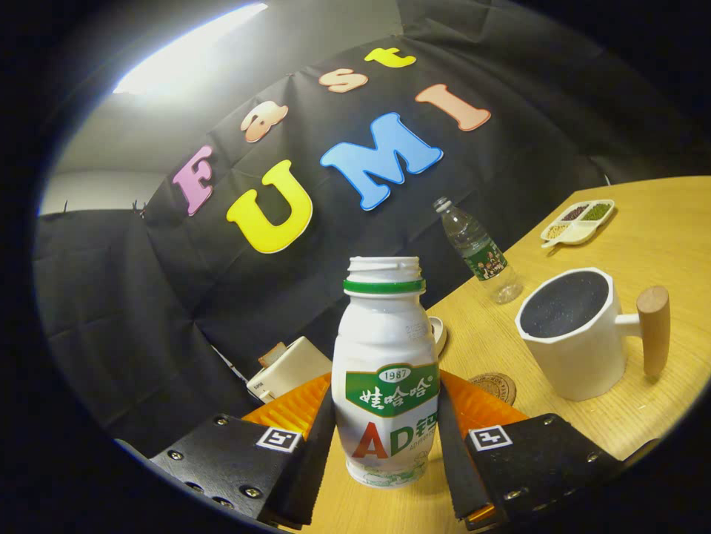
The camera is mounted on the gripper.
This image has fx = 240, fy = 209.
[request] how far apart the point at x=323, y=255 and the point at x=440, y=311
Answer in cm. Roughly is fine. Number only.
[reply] 44
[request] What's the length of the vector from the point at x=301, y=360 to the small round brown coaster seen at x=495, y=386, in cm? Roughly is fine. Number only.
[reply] 38
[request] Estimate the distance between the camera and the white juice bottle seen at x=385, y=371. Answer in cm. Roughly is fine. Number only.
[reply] 9
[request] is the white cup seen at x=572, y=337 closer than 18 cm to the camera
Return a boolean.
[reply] True
